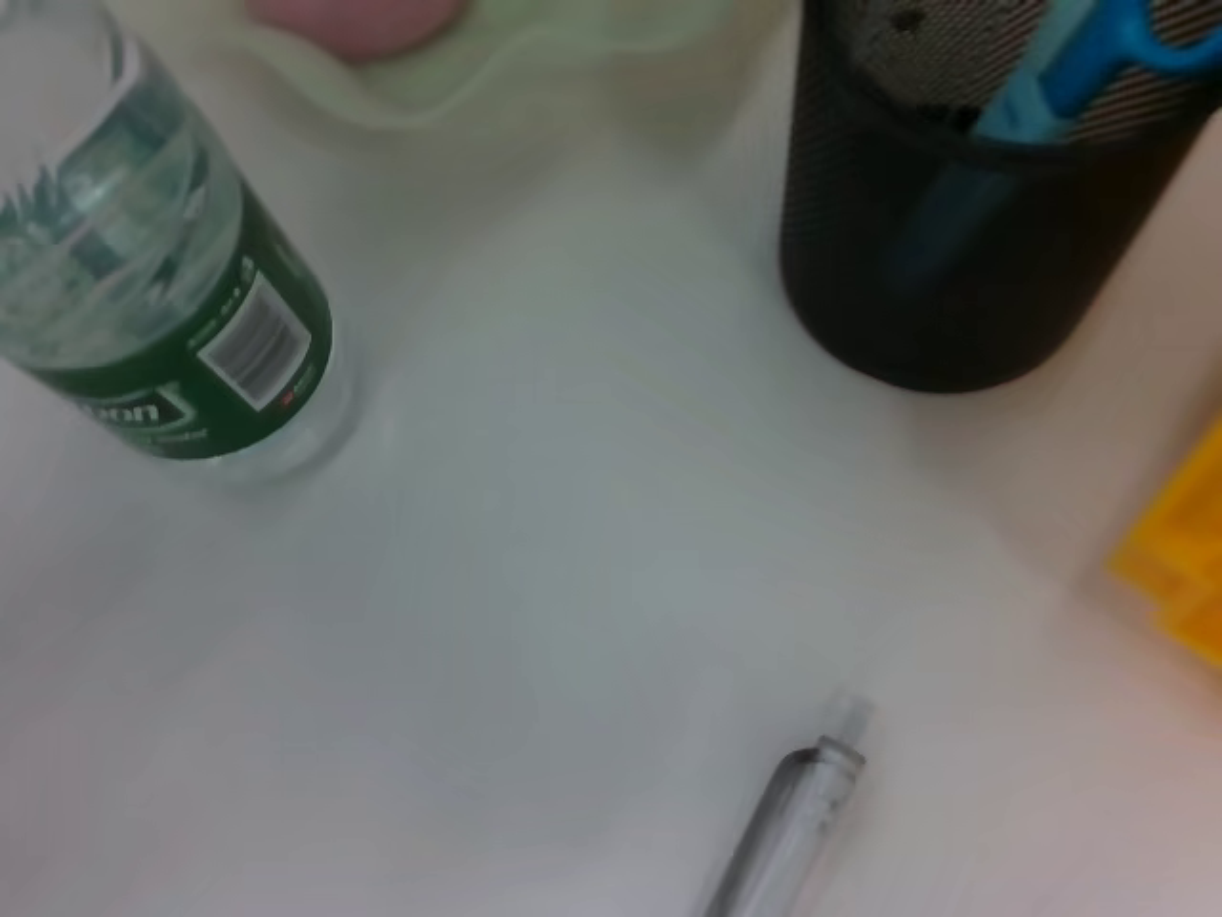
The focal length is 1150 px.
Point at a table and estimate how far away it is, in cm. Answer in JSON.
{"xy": [554, 593], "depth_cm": 27.3}
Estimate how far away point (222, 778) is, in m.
0.26
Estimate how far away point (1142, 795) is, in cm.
24.9
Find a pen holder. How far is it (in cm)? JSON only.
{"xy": [974, 213], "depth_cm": 21.3}
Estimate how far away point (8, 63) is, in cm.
17.3
